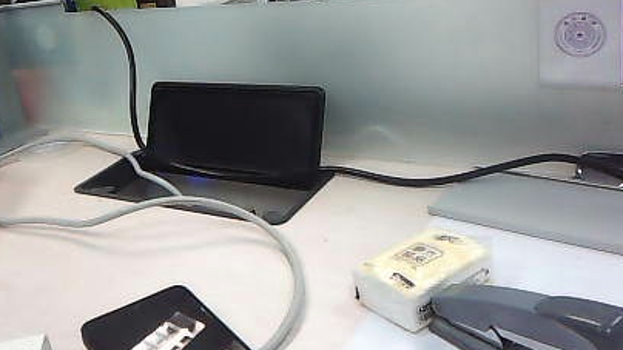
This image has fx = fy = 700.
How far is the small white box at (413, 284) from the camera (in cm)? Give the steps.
Real size ≈ 8.9 cm
Opposite edges: (367, 308), (487, 248)
Size in the image = sqrt((487 - 367)^2 + (308 - 248)^2) = 134 px
Depth = focal length * real size / size in the image = 700 * 8.9 / 134 = 46.5 cm
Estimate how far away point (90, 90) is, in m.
0.914
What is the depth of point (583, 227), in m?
0.519
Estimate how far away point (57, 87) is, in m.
0.948
